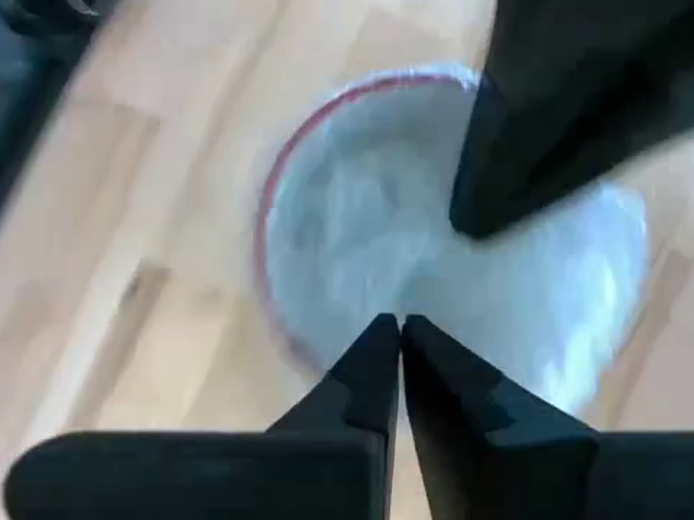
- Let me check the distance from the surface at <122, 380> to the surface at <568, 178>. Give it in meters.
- 0.19 m or so.
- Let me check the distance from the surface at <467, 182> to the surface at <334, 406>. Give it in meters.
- 0.07 m or so.
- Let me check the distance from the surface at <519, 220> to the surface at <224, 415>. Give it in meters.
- 0.16 m or so.
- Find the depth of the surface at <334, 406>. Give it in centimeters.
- Around 6 cm.
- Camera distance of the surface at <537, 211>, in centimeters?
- That's 10 cm.
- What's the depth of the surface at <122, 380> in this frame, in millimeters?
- Maybe 204 mm.
